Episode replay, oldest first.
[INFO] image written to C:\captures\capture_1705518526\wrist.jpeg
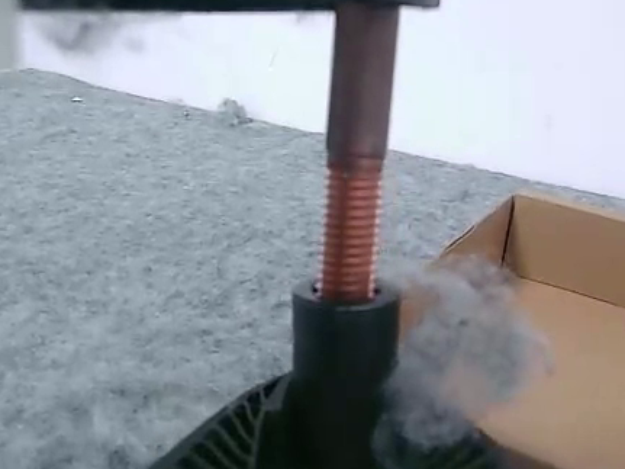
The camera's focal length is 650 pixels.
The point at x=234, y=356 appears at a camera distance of 25 cm.
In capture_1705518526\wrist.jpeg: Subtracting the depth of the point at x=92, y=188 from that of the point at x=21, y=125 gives 12 cm.
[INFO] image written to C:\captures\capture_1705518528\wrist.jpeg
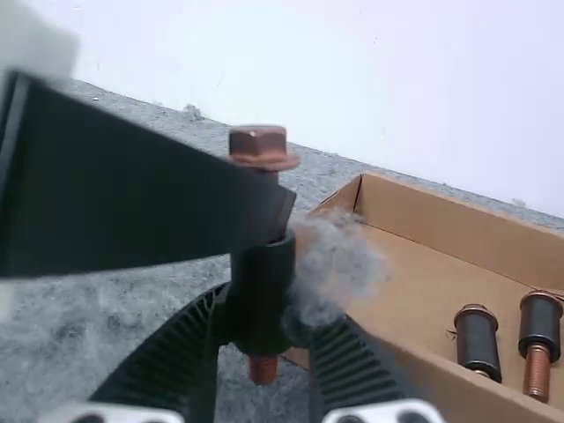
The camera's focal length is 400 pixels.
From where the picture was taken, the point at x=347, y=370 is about 9 cm away.
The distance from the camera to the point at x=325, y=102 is 45 cm.
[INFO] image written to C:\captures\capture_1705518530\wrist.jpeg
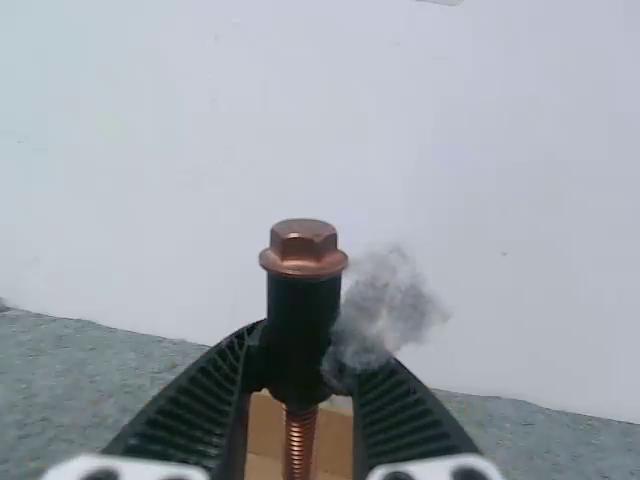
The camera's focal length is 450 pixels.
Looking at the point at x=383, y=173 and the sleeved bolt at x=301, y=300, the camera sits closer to the sleeved bolt at x=301, y=300.
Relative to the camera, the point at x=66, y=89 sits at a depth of 43 cm.
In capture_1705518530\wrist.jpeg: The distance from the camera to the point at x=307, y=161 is 40 cm.
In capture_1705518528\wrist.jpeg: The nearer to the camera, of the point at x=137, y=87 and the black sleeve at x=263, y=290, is the black sleeve at x=263, y=290.
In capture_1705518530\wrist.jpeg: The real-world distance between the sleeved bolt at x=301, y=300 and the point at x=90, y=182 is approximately 41 cm.
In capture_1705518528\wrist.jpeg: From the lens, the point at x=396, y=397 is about 8 cm away.
